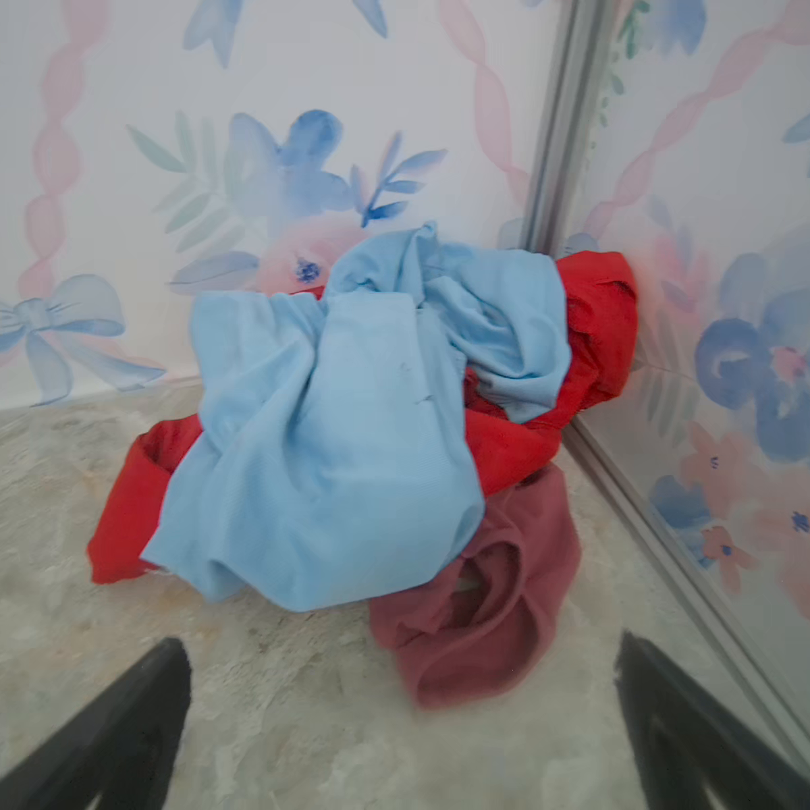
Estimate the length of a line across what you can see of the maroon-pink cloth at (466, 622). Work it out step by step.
True span ≈ 14.9 cm
Edges: (402, 678), (575, 530)
Span in the image = √((575 - 402)² + (678 - 530)²) = 228 px
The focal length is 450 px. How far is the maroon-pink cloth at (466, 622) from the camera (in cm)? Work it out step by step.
Distance from the camera = focal length · true span / span in the image = 450 · 14.9 / 228 = 29.4 cm
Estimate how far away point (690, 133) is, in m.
0.34
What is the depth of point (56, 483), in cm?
36.7
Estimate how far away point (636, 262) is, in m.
0.41
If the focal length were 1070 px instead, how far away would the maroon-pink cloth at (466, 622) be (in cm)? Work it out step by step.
Distance from the camera = focal length · true span / span in the image = 1070 · 14.9 / 228 = 69.9 cm
